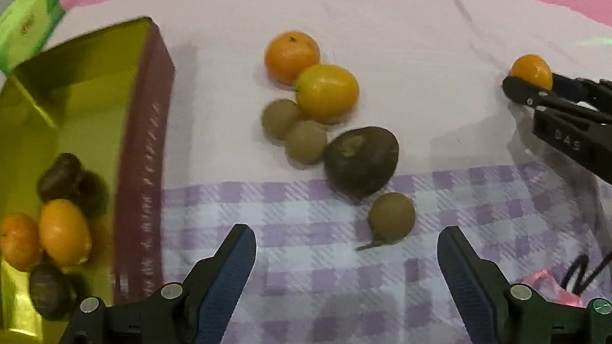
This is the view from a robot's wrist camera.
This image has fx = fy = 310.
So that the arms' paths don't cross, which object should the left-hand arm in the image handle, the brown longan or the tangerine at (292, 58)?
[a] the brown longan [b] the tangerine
[b] the tangerine
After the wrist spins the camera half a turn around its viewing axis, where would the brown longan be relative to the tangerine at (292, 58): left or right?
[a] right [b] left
[b] left
